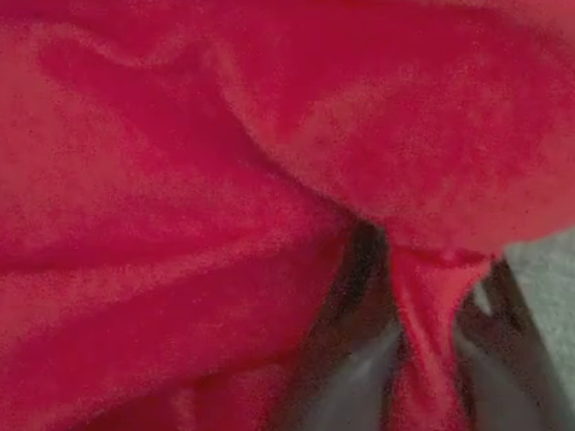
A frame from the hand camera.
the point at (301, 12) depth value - 93 millimetres
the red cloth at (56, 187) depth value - 103 millimetres
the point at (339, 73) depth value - 93 millimetres
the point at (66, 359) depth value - 105 millimetres
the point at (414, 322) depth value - 82 millimetres
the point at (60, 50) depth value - 104 millimetres
